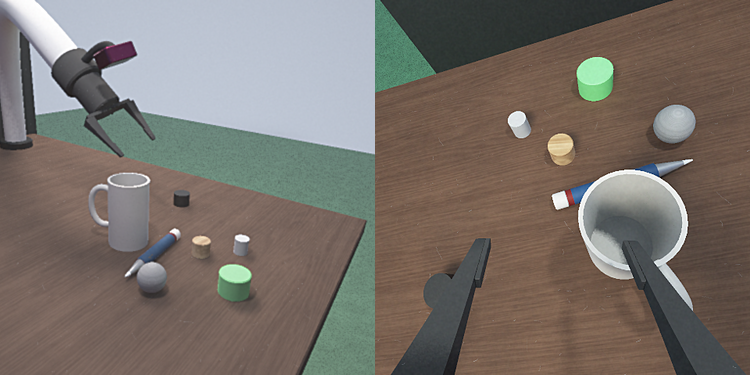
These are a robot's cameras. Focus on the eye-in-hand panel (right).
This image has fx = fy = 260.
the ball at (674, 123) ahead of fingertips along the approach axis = 6.2 inches
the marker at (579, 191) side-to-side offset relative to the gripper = right: 1.3 inches
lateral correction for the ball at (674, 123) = right
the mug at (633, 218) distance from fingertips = 6.4 inches
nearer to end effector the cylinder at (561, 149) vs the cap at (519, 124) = the cylinder
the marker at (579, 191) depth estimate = 10.8 inches
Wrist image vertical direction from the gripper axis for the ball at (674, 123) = up
